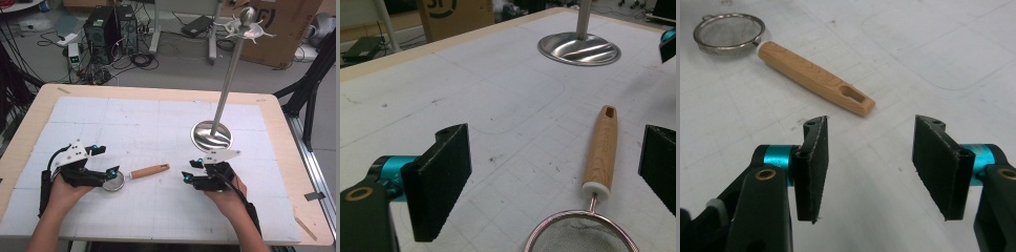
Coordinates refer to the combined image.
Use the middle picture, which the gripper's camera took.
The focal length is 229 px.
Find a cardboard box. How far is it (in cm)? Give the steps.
Location: (454, 18)
Endpoints: (422, 21), (493, 21)
Size in the image = 493 - 422 = 71 px
Actual size ≈ 52.6 cm
Distance = focal length · actual size / size in the image = 229 · 52.6 / 71 = 169.7 cm
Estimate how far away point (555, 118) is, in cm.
25.6
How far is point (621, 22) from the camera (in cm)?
55.5
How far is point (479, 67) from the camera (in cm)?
34.3
